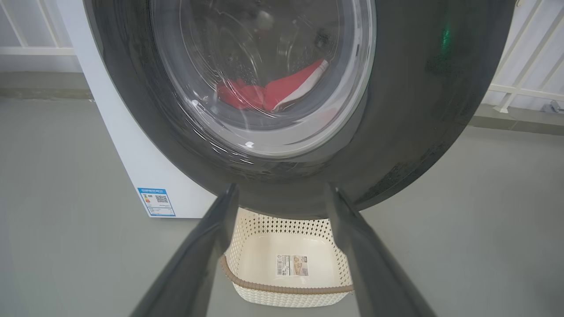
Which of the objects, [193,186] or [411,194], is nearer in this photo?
[193,186]

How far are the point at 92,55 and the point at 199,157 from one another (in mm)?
227

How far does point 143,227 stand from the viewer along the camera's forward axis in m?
0.572

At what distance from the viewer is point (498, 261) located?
565 mm

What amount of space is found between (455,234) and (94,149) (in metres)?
1.280

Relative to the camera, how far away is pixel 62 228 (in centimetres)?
54.7

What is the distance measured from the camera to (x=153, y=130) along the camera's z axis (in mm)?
371

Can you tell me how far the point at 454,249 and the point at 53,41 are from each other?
5.763 ft

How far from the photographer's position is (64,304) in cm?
41.5

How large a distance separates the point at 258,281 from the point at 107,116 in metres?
0.459

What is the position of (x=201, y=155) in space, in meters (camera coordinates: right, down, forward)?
(-0.150, 0.002, 0.397)

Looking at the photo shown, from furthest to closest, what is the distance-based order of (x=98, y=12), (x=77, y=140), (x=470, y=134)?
(x=470, y=134) → (x=77, y=140) → (x=98, y=12)

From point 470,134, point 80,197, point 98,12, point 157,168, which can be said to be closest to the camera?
point 98,12

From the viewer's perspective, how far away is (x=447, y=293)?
493 millimetres

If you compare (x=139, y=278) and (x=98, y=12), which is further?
(x=139, y=278)

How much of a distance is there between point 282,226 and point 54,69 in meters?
1.397

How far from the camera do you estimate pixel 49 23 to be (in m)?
0.868

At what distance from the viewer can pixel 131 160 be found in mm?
454

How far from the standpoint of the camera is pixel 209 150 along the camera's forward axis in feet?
1.291

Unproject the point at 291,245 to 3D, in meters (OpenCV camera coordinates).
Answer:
(0.025, 0.237, 0.561)

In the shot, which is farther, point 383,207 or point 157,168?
point 383,207

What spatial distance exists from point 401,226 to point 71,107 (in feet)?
4.888

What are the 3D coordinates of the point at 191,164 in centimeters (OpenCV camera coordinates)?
(-16.5, 1.9, 39.1)
